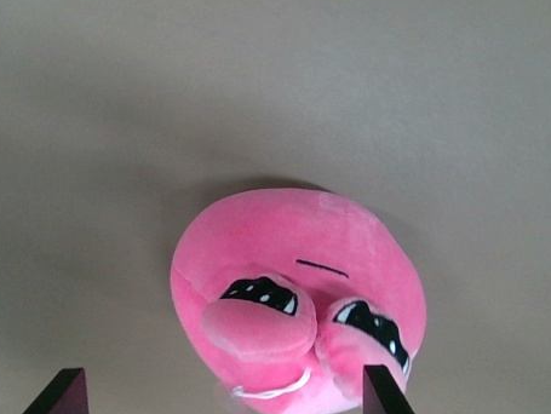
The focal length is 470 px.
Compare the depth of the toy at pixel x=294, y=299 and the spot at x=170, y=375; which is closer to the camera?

The toy at pixel x=294, y=299.

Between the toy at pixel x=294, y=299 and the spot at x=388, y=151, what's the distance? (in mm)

186 mm.

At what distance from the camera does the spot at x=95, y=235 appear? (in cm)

40.8 cm.

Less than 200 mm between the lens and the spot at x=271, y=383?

No.

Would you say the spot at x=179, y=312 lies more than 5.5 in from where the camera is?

Yes.

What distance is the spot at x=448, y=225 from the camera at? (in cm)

39.8 cm.

